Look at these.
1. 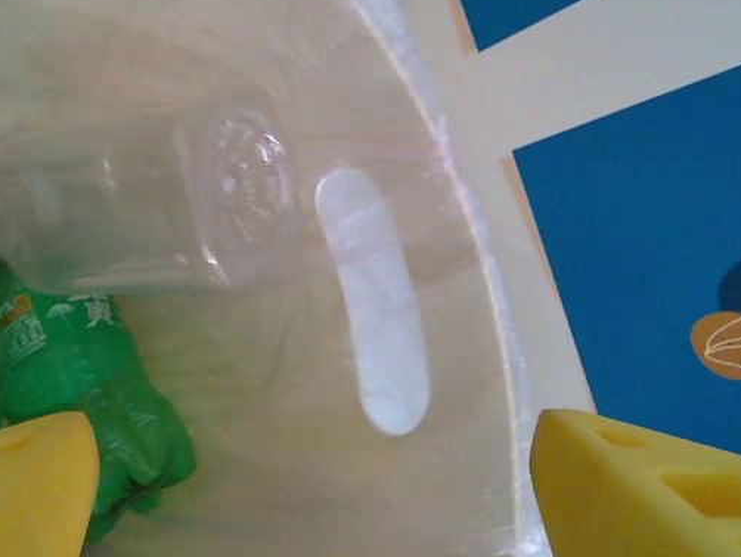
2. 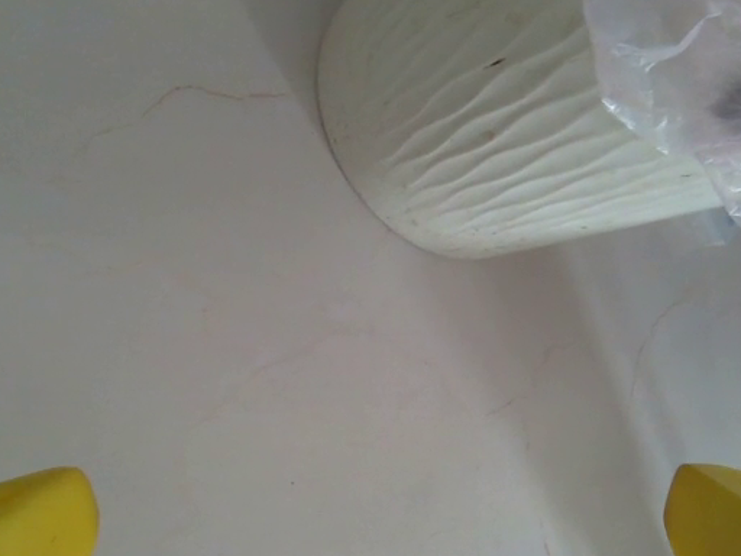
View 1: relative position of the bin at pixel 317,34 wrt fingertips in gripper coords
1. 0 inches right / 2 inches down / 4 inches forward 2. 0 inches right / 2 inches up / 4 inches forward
2.
